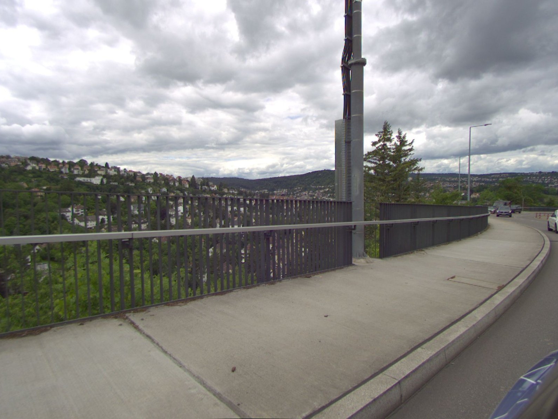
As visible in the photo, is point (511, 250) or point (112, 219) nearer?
point (112, 219)

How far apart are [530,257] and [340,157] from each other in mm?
6006

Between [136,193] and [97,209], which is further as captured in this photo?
[136,193]

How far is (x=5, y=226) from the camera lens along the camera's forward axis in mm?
2998

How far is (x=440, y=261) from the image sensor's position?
842cm

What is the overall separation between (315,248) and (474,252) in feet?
19.5

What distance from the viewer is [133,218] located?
385cm

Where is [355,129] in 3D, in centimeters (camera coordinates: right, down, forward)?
(168, -171, 778)

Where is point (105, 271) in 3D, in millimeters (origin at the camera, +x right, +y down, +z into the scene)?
(-7843, 2708, 15137)

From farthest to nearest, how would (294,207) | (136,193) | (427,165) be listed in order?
(427,165) > (294,207) > (136,193)

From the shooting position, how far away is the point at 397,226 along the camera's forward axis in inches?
353

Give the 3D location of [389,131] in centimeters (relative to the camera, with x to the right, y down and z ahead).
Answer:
(1058, -726, 3411)

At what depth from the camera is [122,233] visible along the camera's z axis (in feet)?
11.8

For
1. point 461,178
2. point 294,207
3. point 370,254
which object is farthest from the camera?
point 461,178

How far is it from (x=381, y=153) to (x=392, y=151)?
872cm

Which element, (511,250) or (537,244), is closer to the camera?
(511,250)

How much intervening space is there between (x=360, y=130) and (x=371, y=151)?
2648 cm

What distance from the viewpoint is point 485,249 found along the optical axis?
36.0ft

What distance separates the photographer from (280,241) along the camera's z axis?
5638mm

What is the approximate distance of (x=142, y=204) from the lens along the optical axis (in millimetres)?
3874

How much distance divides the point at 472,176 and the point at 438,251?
1450 inches

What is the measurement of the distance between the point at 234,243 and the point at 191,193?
97 centimetres

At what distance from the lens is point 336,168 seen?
8.02 metres
